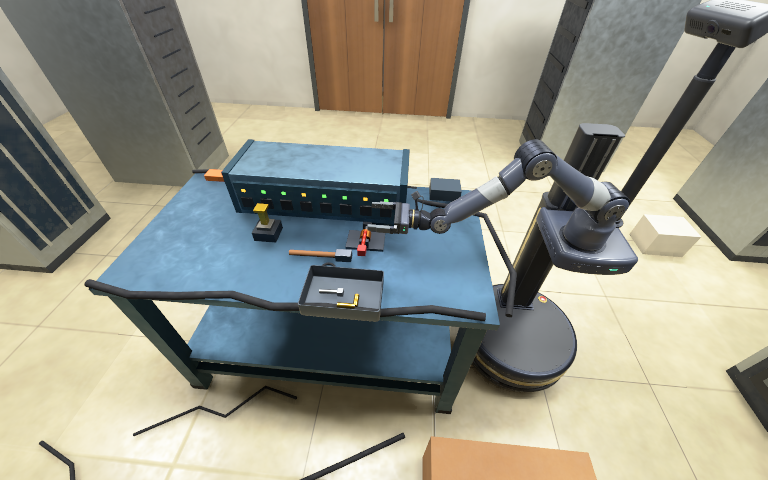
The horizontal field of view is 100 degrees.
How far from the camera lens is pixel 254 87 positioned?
4.294m

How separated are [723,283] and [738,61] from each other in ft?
9.964

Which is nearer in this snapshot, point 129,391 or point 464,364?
point 464,364

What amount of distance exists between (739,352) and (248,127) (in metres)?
4.745

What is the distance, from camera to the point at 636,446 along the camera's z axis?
1.588m

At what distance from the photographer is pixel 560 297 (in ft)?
7.295

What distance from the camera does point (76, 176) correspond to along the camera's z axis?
2.398 metres

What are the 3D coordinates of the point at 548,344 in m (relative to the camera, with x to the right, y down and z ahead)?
(0.856, 0.544, 1.695)

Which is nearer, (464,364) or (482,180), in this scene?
(464,364)

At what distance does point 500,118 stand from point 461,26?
124.7 cm

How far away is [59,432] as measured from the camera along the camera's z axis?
1.578 m

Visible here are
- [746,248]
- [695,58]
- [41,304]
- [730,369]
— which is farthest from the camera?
[695,58]

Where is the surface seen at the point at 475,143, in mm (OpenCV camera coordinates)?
(1065, -1123, 3790)

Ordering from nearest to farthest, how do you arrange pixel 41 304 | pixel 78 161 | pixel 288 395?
pixel 288 395
pixel 41 304
pixel 78 161

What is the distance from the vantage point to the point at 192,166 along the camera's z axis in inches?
113.76

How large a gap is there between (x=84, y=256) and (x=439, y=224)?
274.4cm

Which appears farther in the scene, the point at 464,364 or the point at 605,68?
the point at 605,68

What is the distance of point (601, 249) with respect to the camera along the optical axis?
3.930 feet

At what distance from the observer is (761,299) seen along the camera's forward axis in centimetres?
224.8

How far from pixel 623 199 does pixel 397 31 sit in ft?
11.374

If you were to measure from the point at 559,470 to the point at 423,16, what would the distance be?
13.228 ft

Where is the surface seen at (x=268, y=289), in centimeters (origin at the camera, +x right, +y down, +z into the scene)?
(-40.2, 17.2, 113.5)

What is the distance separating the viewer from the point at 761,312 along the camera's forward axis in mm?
2170
